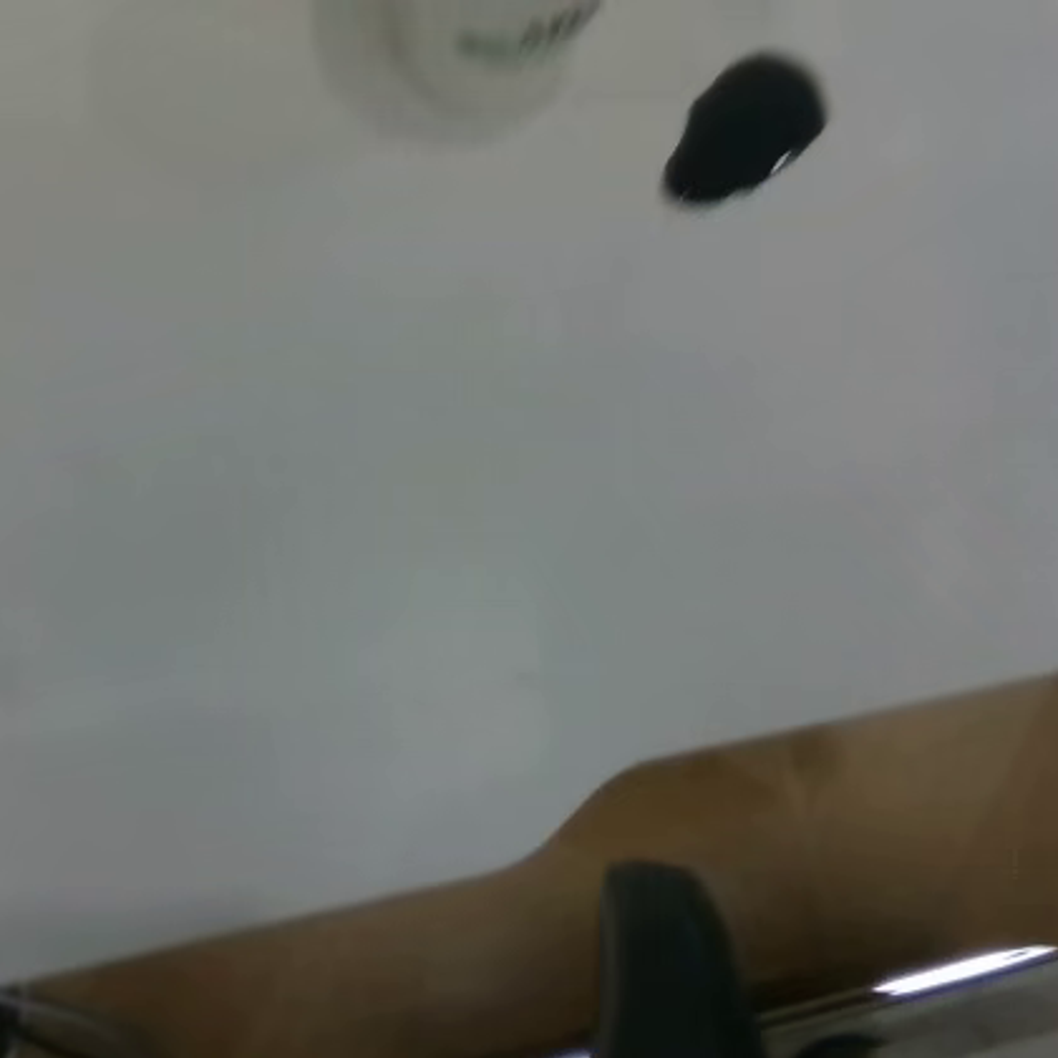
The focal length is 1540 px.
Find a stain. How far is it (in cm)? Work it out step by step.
Pixel: (751, 124)
Edges: (674, 200), (804, 70)
Size in the image = √((804 - 674)² + (200 - 70)²) = 184 px
Physical size ≈ 6.8 cm
Depth = focal length × physical size / size in the image = 1540 × 6.8 / 184 = 56.9 cm
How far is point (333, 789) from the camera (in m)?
0.497
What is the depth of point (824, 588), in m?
0.522
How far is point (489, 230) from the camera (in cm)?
53.2
